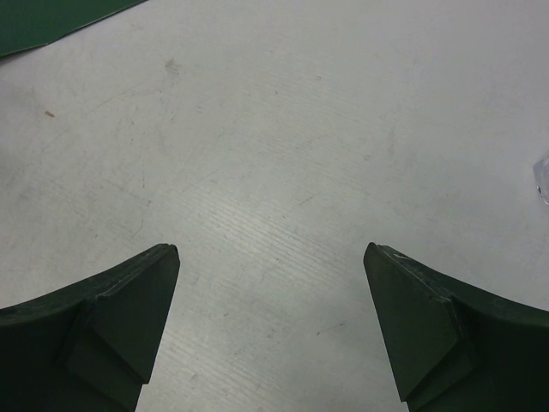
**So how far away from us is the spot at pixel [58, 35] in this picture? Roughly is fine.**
350 millimeters

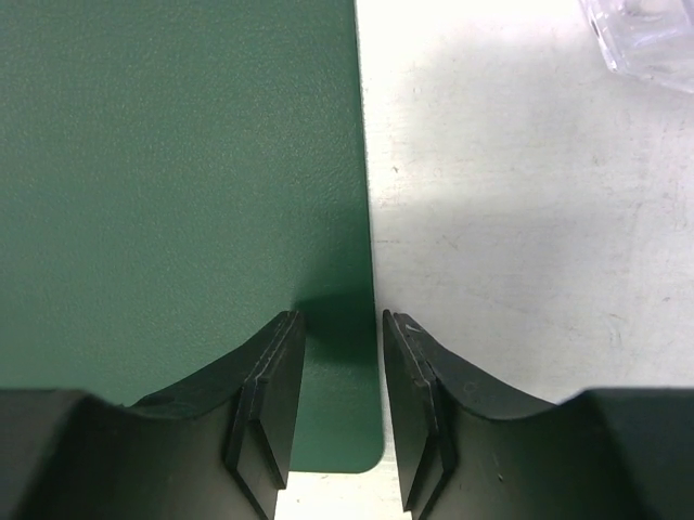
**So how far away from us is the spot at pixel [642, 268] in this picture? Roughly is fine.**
131 millimeters

